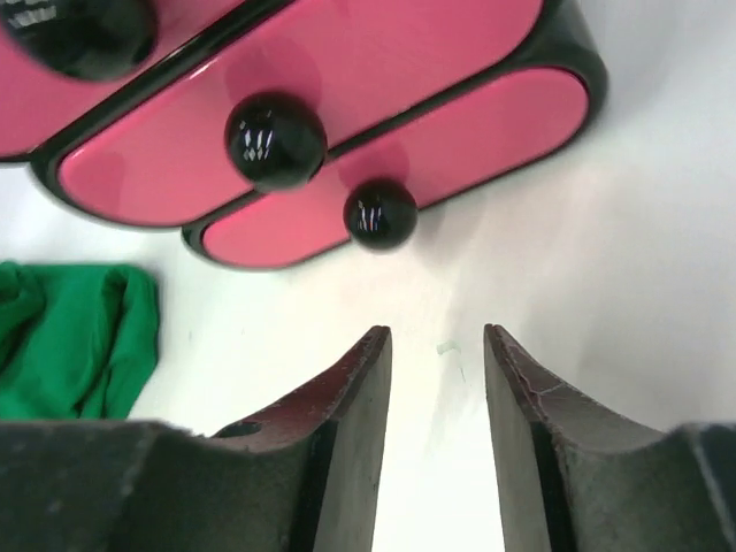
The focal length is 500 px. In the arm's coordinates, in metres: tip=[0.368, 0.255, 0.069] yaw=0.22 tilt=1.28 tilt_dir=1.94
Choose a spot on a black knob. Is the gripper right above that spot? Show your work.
Black knob: at (89, 37)
Going straight down, the gripper lands at: (497, 365)
Offset right in the picture: about -0.032 m
Offset up in the picture: about 0.044 m
Picture right, in the arm's axes = (cos(yaw), sin(yaw)) = (cos(0.22), sin(0.22)) = (0.976, 0.218)
Picture up, in the arm's axes = (-sin(yaw), cos(yaw)) = (-0.218, 0.976)
Move = offset right * picture right + offset up * picture up = -0.032 * (0.976, 0.218) + 0.044 * (-0.218, 0.976) = (-0.041, 0.036) m
New position = tip + move = (0.368, 0.255) + (-0.041, 0.036) = (0.327, 0.291) m
Length of the move = sqrt((-0.041)^2 + 0.036^2) = 0.055 m
Lined up (within 0.02 m)? 0.055 >= 0.02, so no
